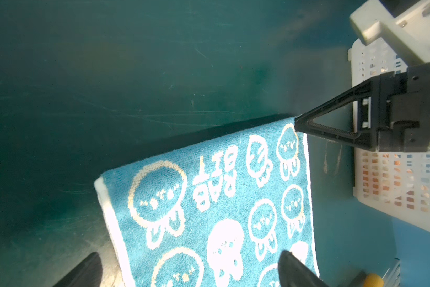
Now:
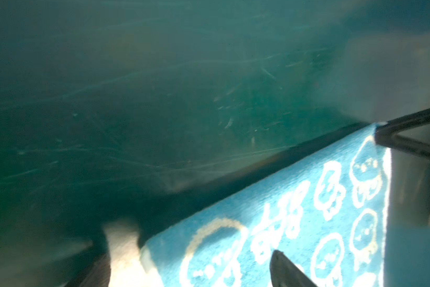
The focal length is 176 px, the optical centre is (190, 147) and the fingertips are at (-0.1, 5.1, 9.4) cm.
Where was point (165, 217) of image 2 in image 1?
[120, 160]
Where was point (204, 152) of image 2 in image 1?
[151, 105]
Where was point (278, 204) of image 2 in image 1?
[211, 159]
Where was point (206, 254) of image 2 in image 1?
[150, 187]
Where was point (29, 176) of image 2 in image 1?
[5, 102]
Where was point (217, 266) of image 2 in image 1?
[161, 200]
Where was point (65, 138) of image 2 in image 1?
[35, 77]
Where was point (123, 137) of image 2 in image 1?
[84, 82]
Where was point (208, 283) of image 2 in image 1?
[152, 213]
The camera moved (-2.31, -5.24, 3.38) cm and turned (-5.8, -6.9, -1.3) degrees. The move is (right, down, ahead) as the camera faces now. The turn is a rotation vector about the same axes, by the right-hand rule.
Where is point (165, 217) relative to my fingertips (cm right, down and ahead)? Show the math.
Match in image 1: (120, 160)
Lens distortion: small
Corrected for the turn = (120, 160) rotated by (5.8, 6.9, 1.3) degrees = (144, 141)
Disparity in y = 141 - 217 = -76 px
Pixels from centre = 141 - 147 = -6 px
Depth = (focal length * move down - pixels from centre * move ahead) / disparity = (176 * (-5.24) - (-6) * 3.38) / (-76) = (-922.24 - (-20.28)) / (-76) = -901.96 / (-76) = 11.9 cm
Right of the camera ≈ -1.7 cm
Down from the camera ≈ 4.4 cm
Offset = (right, down, depth) - fingertips = (-1.7, 4.4, 11.9) - (-0.1, 5.1, 9.4) = (-1.6, -0.7, 2.5) cm
Between the fingers? no
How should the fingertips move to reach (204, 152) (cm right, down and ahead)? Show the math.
Match in image 1: (151, 105)
Lens distortion: small
Corrected for the turn = (151, 105) rotated by (5.8, 6.9, 1.3) degrees = (173, 86)
Disparity in y = 86 - 152 = -66 px
Pixels from centre = 86 - 147 = -61 px
Depth = (focal length * move down - pixels from centre * move ahead) / disparity = (176 * (-5.24) - (-61) * 3.38) / (-66) = (-922.24 - (-206.18)) / (-66) = -716.06 / (-66) = 10.8 cm
Right of the camera = (x - centre x) * depth / focal length = (204 - 190) * 10.8 / 176 = 0.9 cm
Down from the camera = (y - centre y) * depth / focal length = (152 - 147) * 10.8 / 176 = 0.3 cm
Offset = (right, down, depth) - fingertips = (0.9, 0.3, 10.8) - (-0.1, 5.1, 9.4) = (1.0, -4.8, 1.4) cm
Between the fingers? no
